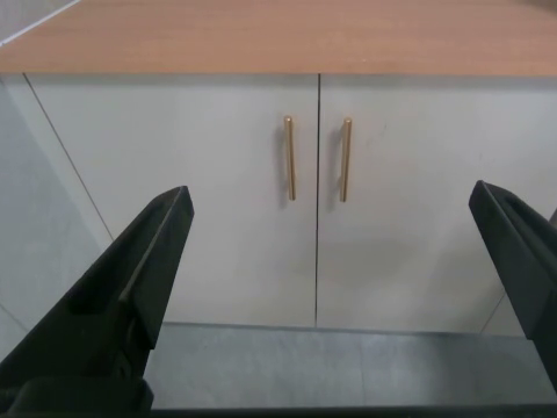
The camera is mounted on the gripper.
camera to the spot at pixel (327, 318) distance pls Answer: Maybe 92.0 cm.
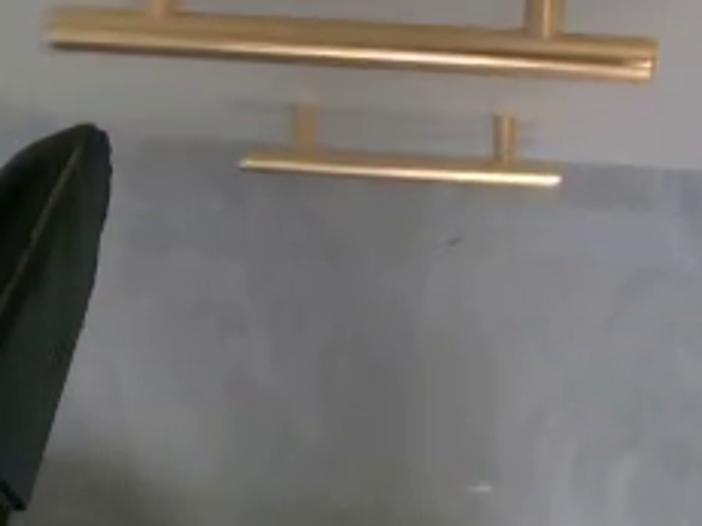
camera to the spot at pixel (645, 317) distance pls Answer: Maybe 67.0 cm.
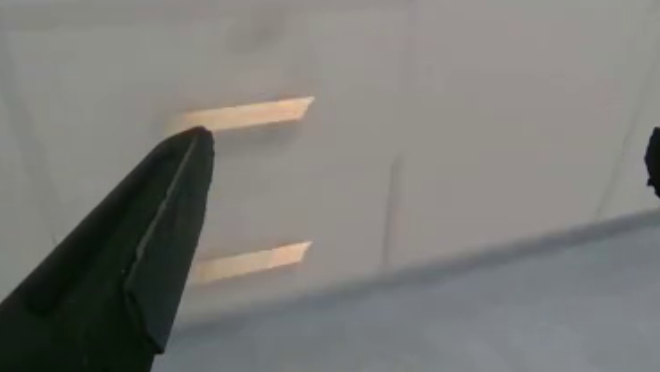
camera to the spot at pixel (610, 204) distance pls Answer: Maybe 103.1 cm.
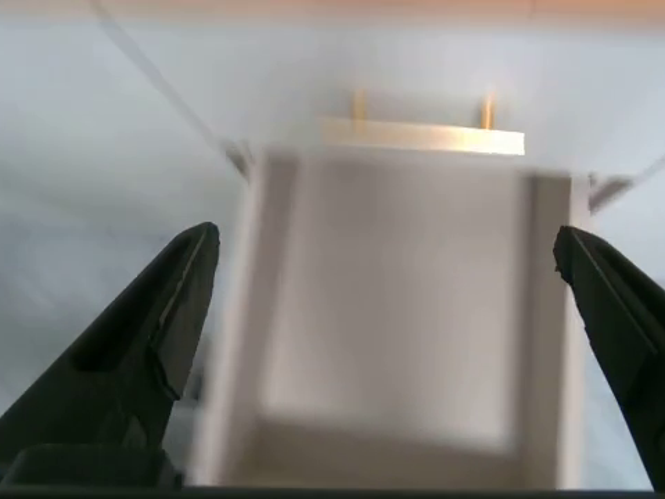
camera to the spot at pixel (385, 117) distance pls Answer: Maybe 33.8 cm.
